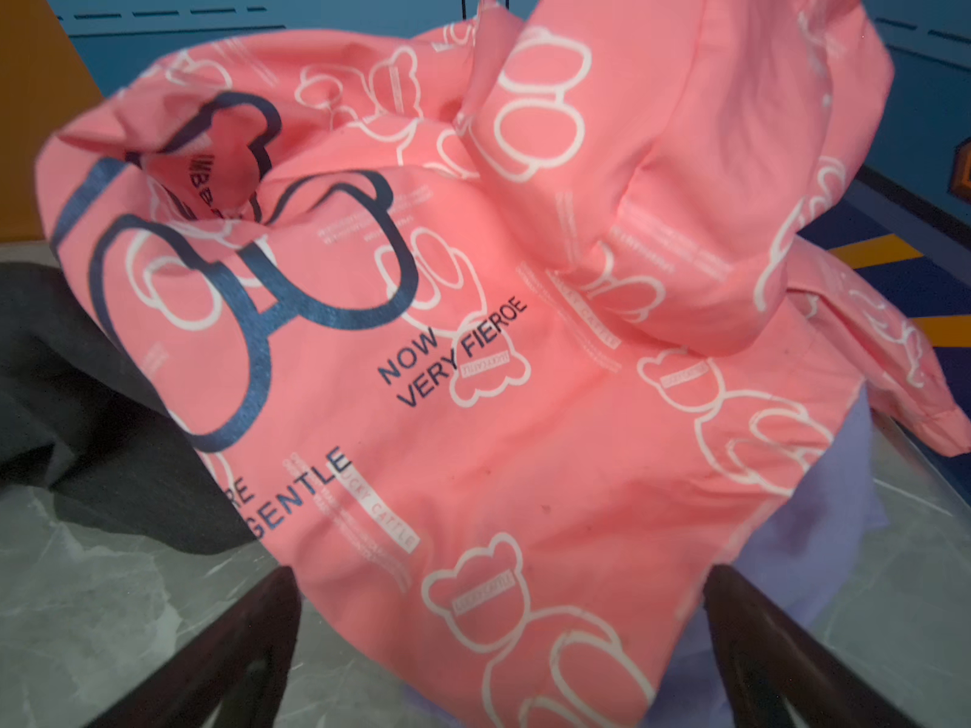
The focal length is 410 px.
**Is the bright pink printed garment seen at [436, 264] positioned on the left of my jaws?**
Yes

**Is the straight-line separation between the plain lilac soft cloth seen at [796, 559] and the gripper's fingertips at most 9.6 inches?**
Yes

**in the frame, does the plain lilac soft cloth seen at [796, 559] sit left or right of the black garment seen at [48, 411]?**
Right

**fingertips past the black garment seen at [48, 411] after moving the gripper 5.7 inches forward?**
Yes

